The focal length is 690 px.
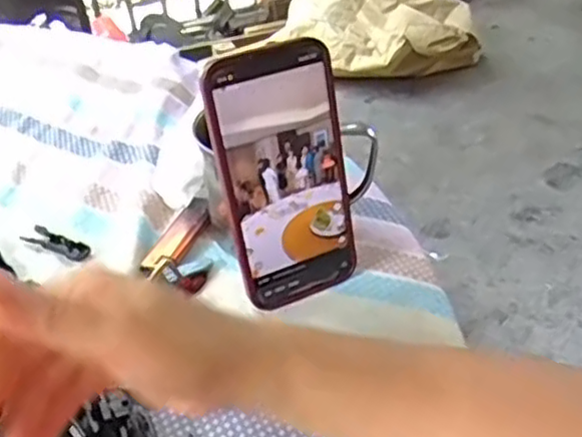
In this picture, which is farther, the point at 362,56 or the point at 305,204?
the point at 362,56

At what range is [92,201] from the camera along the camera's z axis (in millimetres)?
538

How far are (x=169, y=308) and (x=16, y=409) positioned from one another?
7.8cm

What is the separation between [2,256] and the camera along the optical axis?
49.3cm

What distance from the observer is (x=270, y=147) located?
40.0 centimetres

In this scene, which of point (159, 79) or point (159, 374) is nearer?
point (159, 374)

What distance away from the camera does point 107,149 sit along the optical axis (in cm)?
59.6

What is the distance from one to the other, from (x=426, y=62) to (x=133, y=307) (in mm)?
2192

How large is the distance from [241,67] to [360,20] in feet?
7.14

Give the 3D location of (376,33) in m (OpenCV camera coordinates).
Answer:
(0.292, -0.634, 2.351)

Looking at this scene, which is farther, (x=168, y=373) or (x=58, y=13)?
(x=58, y=13)

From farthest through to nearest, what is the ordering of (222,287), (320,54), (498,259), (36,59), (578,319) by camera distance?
(498,259) > (578,319) > (36,59) > (222,287) > (320,54)

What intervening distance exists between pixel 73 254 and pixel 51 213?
0.06 meters

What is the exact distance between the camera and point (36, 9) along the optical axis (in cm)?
229.0

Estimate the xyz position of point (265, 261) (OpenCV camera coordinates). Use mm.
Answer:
(-15, 26, 426)

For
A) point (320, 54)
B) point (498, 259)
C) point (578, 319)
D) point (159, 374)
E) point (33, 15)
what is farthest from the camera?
point (33, 15)

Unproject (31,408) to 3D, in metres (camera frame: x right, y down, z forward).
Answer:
(-0.108, 0.079, 0.293)

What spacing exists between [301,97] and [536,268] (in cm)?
138.3

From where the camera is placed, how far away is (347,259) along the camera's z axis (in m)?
0.45

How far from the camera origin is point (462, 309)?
60.71 inches

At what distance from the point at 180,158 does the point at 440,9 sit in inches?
77.61

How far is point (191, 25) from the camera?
2.84m

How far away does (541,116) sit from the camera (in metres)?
2.18
